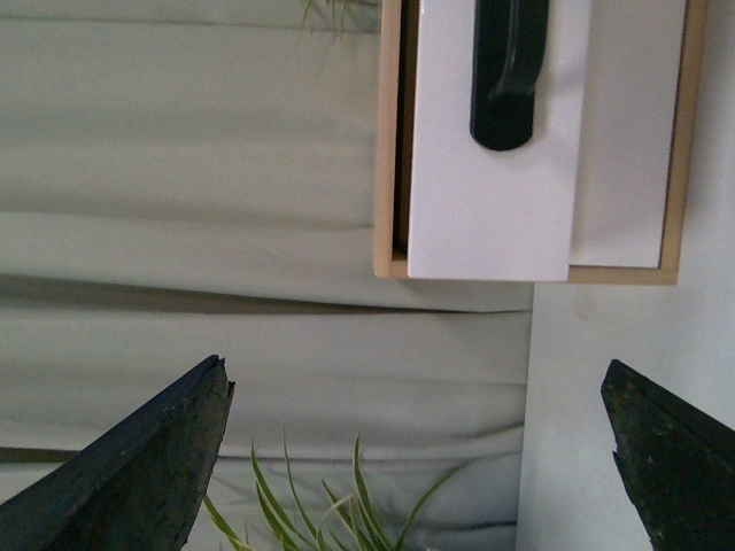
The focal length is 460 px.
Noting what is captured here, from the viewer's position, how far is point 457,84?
0.212 meters

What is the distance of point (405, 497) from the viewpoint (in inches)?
23.38

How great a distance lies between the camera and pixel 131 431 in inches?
2.87

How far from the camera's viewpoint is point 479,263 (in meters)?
0.224

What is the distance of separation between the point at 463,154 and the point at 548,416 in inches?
16.15

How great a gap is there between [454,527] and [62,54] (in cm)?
75.9

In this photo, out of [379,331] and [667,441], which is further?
[379,331]

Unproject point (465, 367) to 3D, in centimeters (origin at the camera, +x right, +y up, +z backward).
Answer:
(12.5, -10.9, -58.1)

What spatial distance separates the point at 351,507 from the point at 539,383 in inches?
10.77

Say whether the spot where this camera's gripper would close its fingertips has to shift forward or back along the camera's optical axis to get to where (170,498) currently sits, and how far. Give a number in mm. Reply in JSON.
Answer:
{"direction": "back", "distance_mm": 24}

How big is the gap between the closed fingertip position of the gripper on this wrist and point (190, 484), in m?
0.048

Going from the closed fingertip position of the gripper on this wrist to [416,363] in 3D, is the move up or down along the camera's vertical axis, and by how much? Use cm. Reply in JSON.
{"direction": "down", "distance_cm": 8.0}

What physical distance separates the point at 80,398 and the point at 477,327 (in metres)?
0.509

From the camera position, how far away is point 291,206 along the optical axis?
1.891 ft

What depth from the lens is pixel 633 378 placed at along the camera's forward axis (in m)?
0.090

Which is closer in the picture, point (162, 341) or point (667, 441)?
point (667, 441)

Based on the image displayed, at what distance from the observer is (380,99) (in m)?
0.291

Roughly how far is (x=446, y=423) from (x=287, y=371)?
21.6 cm

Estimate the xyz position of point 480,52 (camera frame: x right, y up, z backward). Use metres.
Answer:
(0.051, 0.103, -0.204)

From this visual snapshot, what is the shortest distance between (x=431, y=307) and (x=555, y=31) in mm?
392

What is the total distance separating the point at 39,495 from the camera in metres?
0.061

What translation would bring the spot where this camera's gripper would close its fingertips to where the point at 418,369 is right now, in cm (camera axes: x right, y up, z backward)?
(5.5, -8.8, -47.3)

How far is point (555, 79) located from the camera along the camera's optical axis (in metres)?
0.213

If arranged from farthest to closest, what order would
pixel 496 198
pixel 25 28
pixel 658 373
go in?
pixel 25 28 → pixel 658 373 → pixel 496 198

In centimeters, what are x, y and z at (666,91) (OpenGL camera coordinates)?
(19.5, 12.4, -29.5)

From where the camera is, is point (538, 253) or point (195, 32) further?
point (195, 32)

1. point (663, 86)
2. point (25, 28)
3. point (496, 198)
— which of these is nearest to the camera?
point (496, 198)
